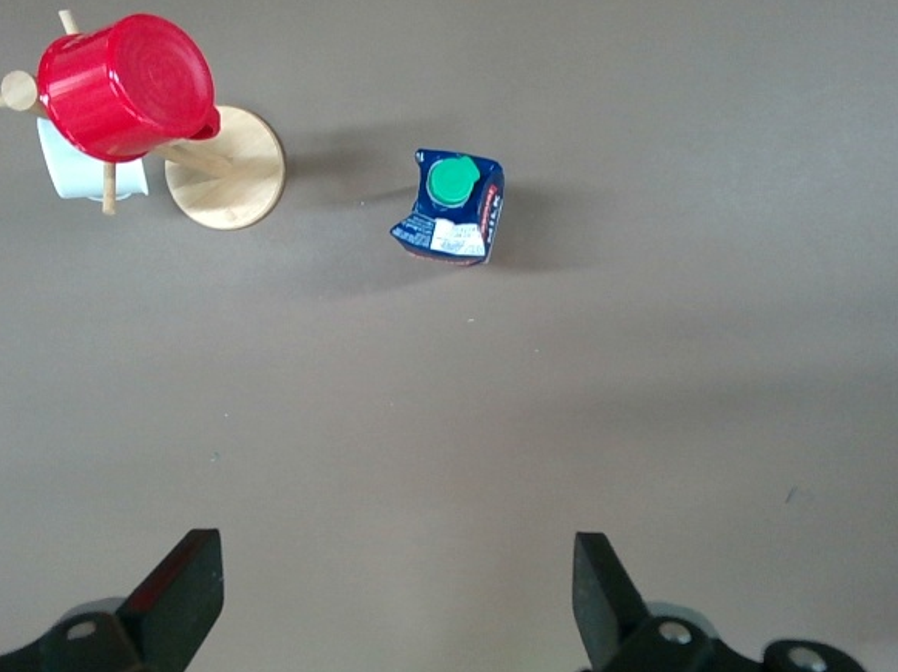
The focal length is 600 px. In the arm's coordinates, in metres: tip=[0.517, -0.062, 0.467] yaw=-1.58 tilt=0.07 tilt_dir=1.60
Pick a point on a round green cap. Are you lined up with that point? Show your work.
Round green cap: pixel (452, 178)
Where the gripper would land: (458, 361)
Gap right in the picture: about 0.007 m
Gap up in the picture: about 0.153 m
Picture right, in the arm's axes = (cos(yaw), sin(yaw)) = (cos(-1.58), sin(-1.58)) = (-0.009, -1.000)
Picture up, in the arm's axes = (-sin(yaw), cos(yaw)) = (1.000, -0.009)
Move = gap right * picture right + gap up * picture up = 0.007 * (-0.009, -1.000) + 0.153 * (1.000, -0.009) = (0.153, -0.008) m
Goal = tip + move = (0.517, -0.062) + (0.153, -0.008) = (0.670, -0.070) m
Length of the move = sqrt(0.153^2 + (-0.008)^2) = 0.153 m
Lined up (within 0.02 m)? 0.153 >= 0.02, so no
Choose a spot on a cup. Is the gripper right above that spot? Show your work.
Cup: pixel (127, 88)
Where the gripper would land: (458, 361)
Gap right in the picture: about -0.164 m
Gap up in the picture: about 0.189 m
Picture right, in the arm's axes = (cos(yaw), sin(yaw)) = (cos(-1.58), sin(-1.58)) = (-0.009, -1.000)
Picture up, in the arm's axes = (-sin(yaw), cos(yaw)) = (1.000, -0.009)
Move = gap right * picture right + gap up * picture up = -0.164 * (-0.009, -1.000) + 0.189 * (1.000, -0.009) = (0.190, 0.162) m
Goal = tip + move = (0.517, -0.062) + (0.190, 0.162) = (0.707, 0.100) m
Length of the move = sqrt(0.190^2 + 0.162^2) = 0.250 m
Lined up (within 0.02 m)? 0.250 >= 0.02, so no
